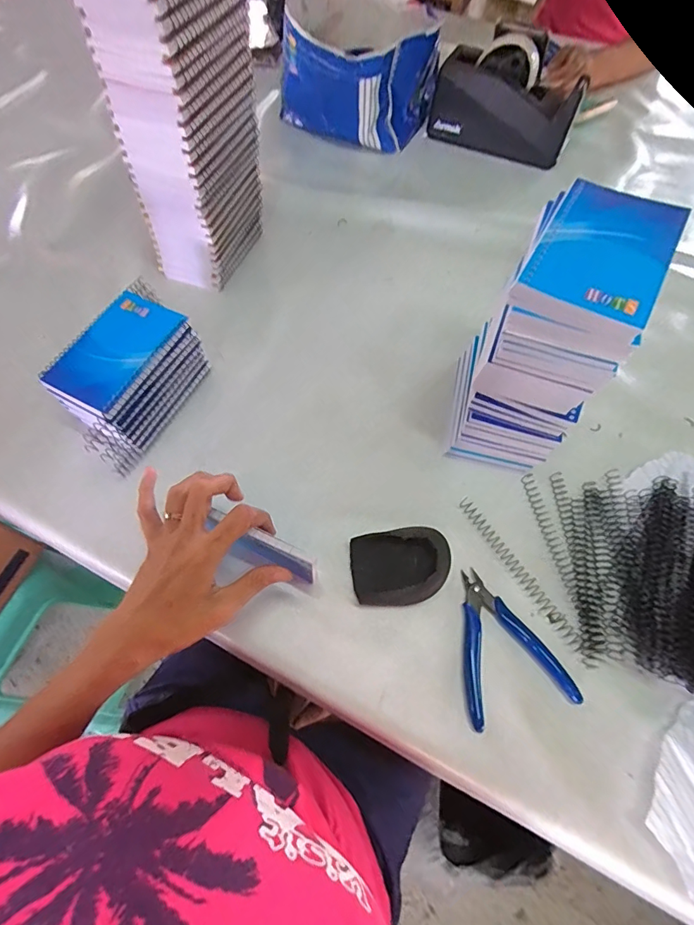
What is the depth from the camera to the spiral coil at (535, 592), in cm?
40.0
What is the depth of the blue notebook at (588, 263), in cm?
30.3
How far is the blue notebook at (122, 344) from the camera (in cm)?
42.0
